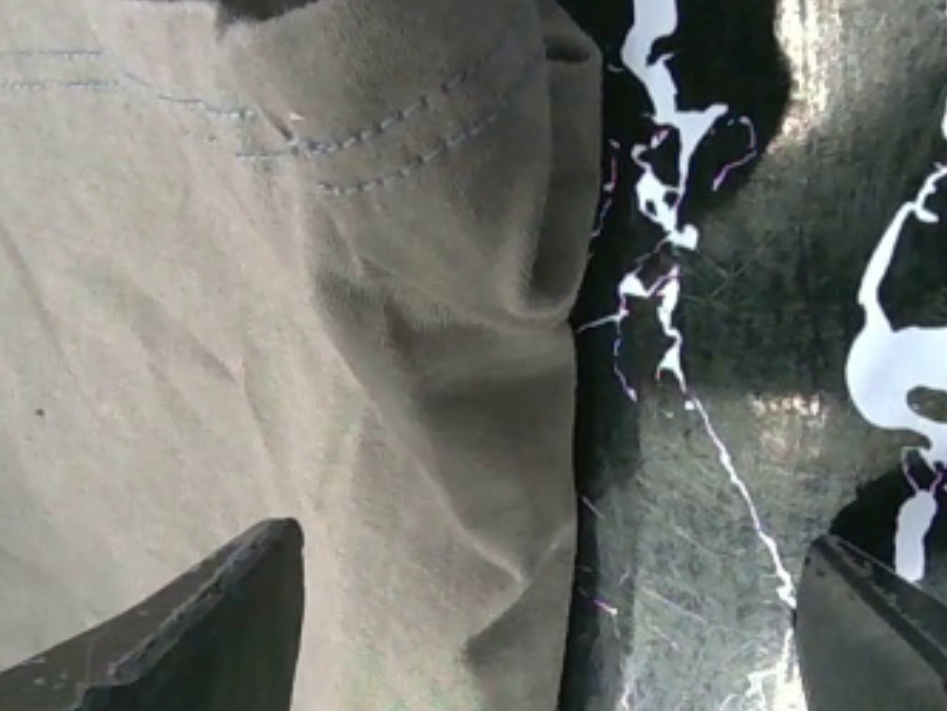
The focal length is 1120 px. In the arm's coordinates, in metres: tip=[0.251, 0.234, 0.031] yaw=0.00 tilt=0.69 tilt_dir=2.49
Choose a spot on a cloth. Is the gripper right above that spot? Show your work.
Cloth: at (191, 160)
Spot straight below the gripper: (620, 489)
Error right in the image ≈ -0.066 m
Error up in the image ≈ 0.044 m
Image right, in the arm's axes = (cos(yaw), sin(yaw)) = (cos(0.00), sin(0.00)) = (1.000, 0.000)
Image up, in the arm's axes = (-sin(yaw), cos(yaw)) = (0.000, 1.000)
Move = error right * image right + error up * image up = -0.066 * (1.000, 0.000) + 0.044 * (0.000, 1.000) = (-0.066, 0.044) m
New position = tip + move = (0.251, 0.234) + (-0.066, 0.044) = (0.185, 0.278) m
Length of the move = sqrt((-0.066)^2 + 0.044^2) = 0.079 m
Lined up (within 0.02 m)? 0.079 >= 0.02, so no
